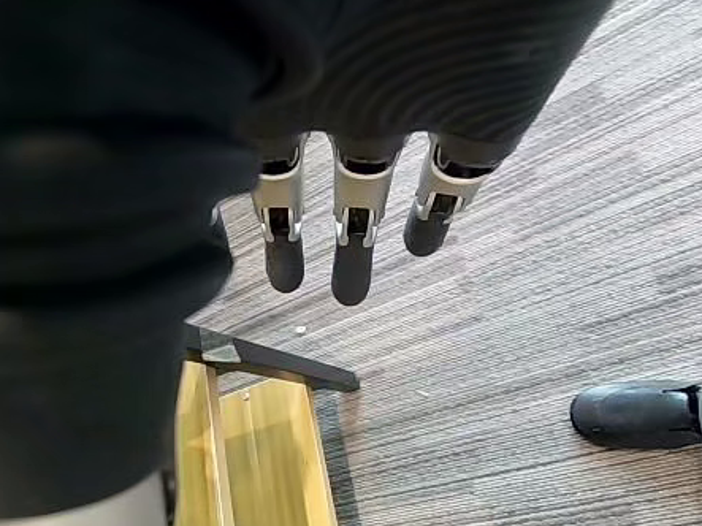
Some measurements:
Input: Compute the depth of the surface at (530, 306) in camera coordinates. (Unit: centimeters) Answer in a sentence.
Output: The camera is separated from the surface at (530, 306) by 58.3 cm.
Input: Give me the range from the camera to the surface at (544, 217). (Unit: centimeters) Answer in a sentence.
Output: The depth of the surface at (544, 217) is 60.8 cm.
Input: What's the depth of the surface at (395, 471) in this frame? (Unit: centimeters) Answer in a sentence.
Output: From where the picture was taken, the surface at (395, 471) is about 59.1 cm away.
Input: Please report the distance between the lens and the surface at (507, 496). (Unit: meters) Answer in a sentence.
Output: In camera coordinates, the surface at (507, 496) has a depth of 0.530 m.
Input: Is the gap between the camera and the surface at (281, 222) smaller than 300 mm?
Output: Yes.
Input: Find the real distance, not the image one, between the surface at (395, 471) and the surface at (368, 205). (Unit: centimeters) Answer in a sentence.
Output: The Euclidean distance from the surface at (395, 471) to the surface at (368, 205) measures 53.3 cm.
